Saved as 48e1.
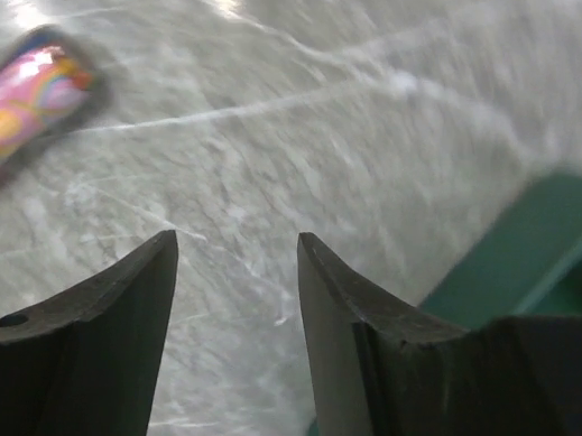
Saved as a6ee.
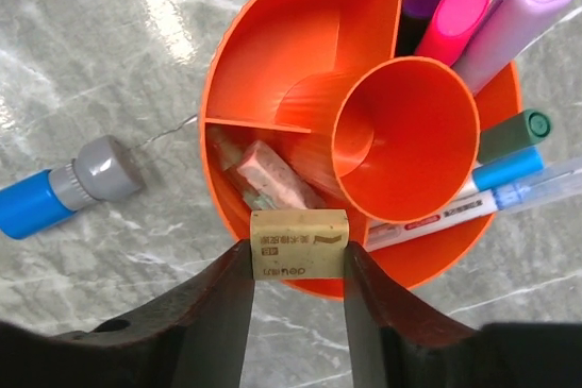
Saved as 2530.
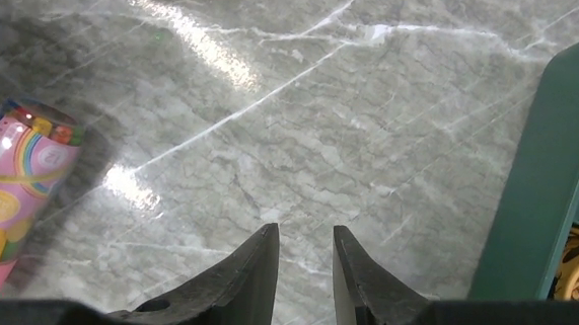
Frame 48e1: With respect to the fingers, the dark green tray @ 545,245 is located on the right.
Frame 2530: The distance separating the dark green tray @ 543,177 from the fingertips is six inches.
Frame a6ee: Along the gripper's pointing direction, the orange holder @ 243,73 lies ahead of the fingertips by four inches.
